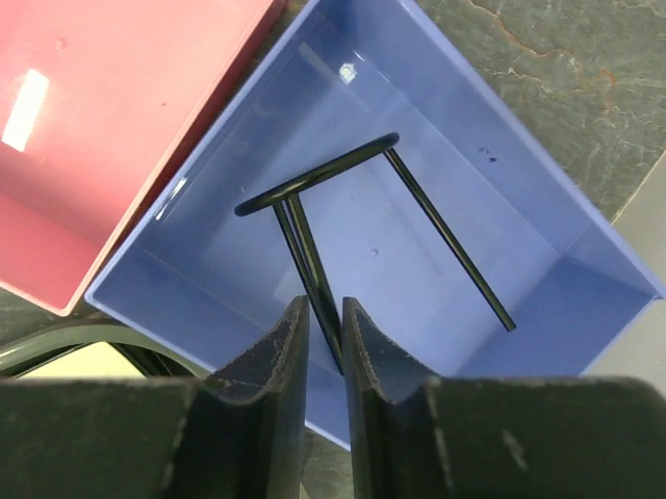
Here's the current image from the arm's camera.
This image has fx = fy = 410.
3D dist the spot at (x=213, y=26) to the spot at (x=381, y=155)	11.0 centimeters
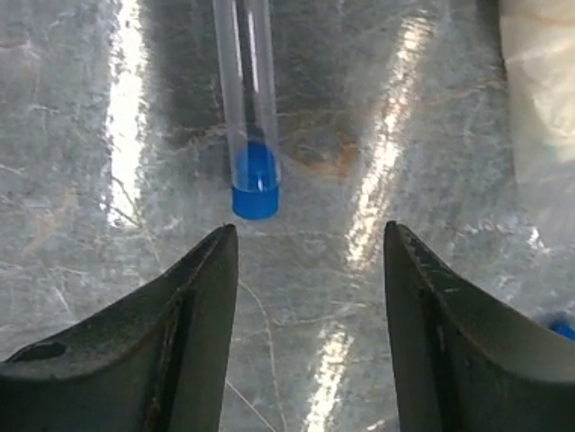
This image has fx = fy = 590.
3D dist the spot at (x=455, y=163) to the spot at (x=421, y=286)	7.6 centimeters
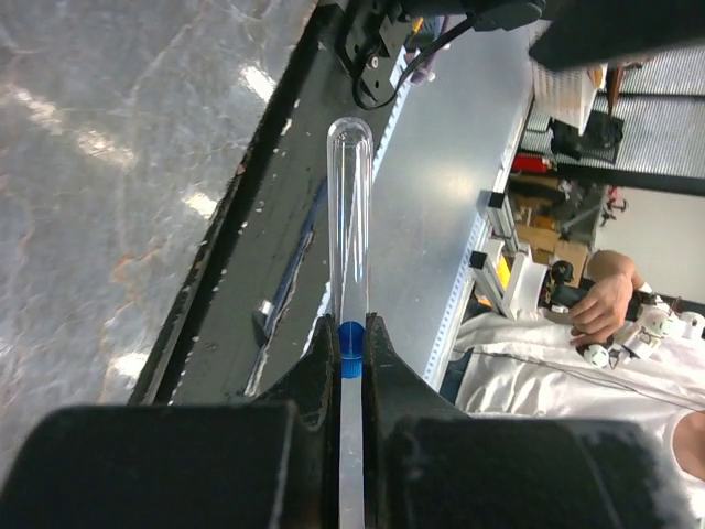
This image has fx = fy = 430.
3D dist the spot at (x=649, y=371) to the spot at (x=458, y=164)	62.1 centimeters
